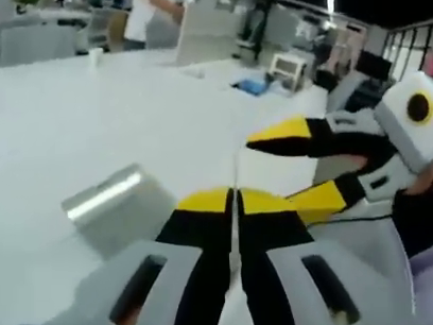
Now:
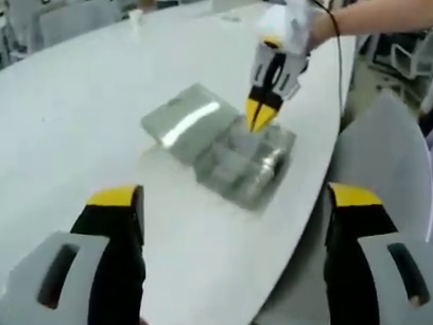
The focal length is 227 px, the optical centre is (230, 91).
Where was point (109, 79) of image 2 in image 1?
[48, 127]
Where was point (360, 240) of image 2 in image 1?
on the gripper
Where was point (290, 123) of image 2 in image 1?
hidden
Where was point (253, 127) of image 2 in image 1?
hidden
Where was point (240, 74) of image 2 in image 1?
[192, 149]
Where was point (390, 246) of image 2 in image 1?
on the gripper
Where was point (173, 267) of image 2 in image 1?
out of view
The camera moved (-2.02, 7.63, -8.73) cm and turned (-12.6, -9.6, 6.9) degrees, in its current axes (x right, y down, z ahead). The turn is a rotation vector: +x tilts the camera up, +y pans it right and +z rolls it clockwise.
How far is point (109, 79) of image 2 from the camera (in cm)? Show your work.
Match in image 1: (48, 127)
Lens distortion: too large to triangulate
Depth: about 61.5 cm
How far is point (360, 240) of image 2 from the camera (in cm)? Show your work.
Match in image 1: it moves with the camera, so can't triangulate
Depth: about 5.7 cm
